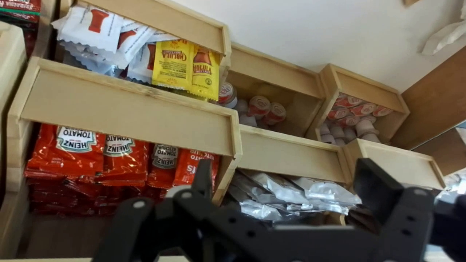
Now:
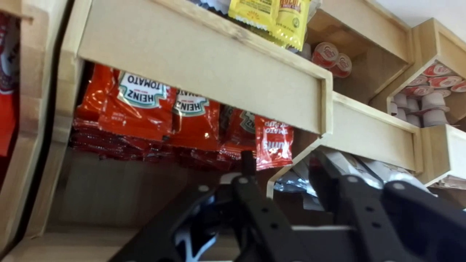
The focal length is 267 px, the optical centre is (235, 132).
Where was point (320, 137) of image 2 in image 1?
[233, 158]
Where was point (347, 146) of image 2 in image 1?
[269, 167]
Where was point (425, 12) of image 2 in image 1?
[322, 60]
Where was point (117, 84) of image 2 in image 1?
[55, 137]
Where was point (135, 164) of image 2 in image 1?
[94, 221]
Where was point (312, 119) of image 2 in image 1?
[222, 145]
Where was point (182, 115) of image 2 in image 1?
[113, 156]
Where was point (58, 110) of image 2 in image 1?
[9, 162]
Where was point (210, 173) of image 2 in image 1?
hidden
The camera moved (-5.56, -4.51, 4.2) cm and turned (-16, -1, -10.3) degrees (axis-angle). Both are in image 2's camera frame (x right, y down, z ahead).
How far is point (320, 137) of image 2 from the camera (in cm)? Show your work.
Same point in image 1: (233, 158)
Lens distortion: small
With the camera's turn undone = (233, 158) rotated by (16, 1, 10.3) degrees = (240, 83)
Parallax in x = 240 - 320 = -80 px
Pixels from centre = 240 - 235 = 5 px
Depth = (focal length × move right - pixels from centre × move ahead) / parallax = (267 × (-5.56) - 5 × 4.2) / (-80) = (-1484.52 - 21) / (-80) = -1505.52 / (-80) = 18.8 cm
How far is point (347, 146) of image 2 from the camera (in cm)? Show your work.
Same point in image 1: (269, 167)
Lens distortion: small
With the camera's turn undone = (269, 167) rotated by (16, 1, 10.3) degrees = (274, 98)
Parallax in x = 274 - 347 = -73 px
Pixels from centre = 274 - 235 = 39 px
Depth = (focal length × move right - pixels from centre × move ahead) / parallax = (267 × (-5.56) - 39 × 4.2) / (-73) = (-1484.52 - 163.8) / (-73) = -1648.32 / (-73) = 22.6 cm
